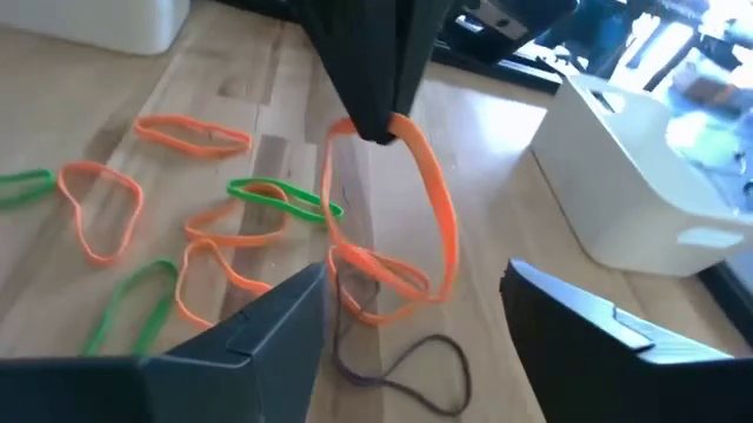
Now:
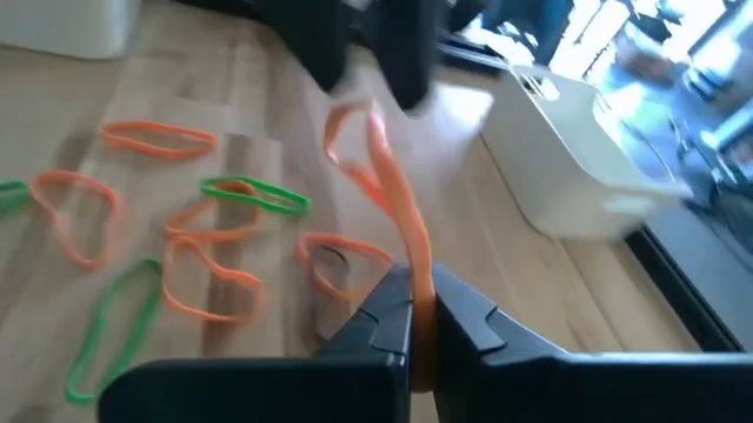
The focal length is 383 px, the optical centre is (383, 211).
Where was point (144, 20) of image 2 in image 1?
[190, 20]
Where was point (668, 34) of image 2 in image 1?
[739, 63]
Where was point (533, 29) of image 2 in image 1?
[586, 51]
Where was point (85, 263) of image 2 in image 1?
[99, 260]
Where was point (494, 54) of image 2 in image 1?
[548, 69]
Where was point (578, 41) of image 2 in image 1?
[632, 65]
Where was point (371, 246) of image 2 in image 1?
[406, 264]
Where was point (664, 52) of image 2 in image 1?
[732, 80]
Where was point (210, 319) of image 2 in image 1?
hidden
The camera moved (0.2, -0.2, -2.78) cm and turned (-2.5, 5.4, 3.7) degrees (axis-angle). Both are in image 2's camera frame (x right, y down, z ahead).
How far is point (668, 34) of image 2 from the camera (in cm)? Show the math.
In image 1: (739, 63)
Lens distortion: small
Corrected for the turn = (739, 63) rotated by (2.5, -5.4, -3.7) degrees = (673, 35)
Disparity in x = 673 - 668 = 5 px, too small to triangulate
Depth ≈ 350.8 cm
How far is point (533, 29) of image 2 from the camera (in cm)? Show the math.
In image 1: (586, 51)
Lens distortion: small
Corrected for the turn = (586, 51) rotated by (2.5, -5.4, -3.7) degrees = (534, 27)
Disparity in y = 27 - 29 = -2 px, too small to triangulate
Depth ≈ 254.3 cm
